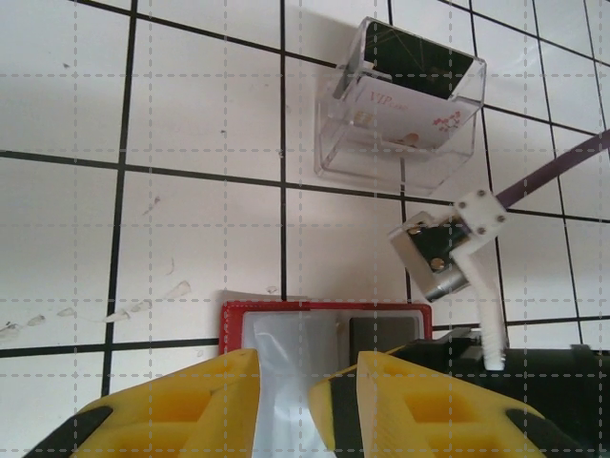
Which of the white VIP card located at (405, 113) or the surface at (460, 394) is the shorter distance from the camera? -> the surface at (460, 394)
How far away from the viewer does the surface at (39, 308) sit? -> 19.0 centimetres
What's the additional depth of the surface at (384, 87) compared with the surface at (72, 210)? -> 3.2 centimetres
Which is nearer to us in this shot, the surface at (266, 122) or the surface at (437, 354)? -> the surface at (437, 354)
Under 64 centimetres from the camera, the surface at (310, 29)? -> yes
